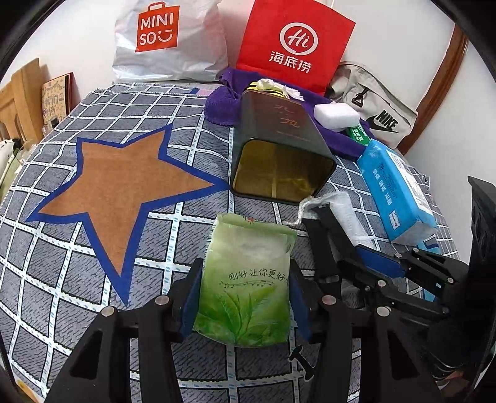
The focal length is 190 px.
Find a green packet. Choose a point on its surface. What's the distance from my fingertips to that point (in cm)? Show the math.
Where the fingertips would meet: at (244, 265), depth ≈ 13.1 cm
Green packet: at (243, 309), depth ≈ 9.0 cm
Forward = object depth - fingertip depth = 9.0 - 13.1 = -4.1 cm
Right of the fingertips ≈ 0.0 cm
Down from the fingertips ≈ 1.4 cm
Straight-line distance = √(forward² + right² + down²) = √((-4.1)² + 0.0² + 1.4²) = 4.3 cm
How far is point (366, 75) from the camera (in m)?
0.316
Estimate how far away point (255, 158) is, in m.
0.137
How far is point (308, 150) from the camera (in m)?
0.130
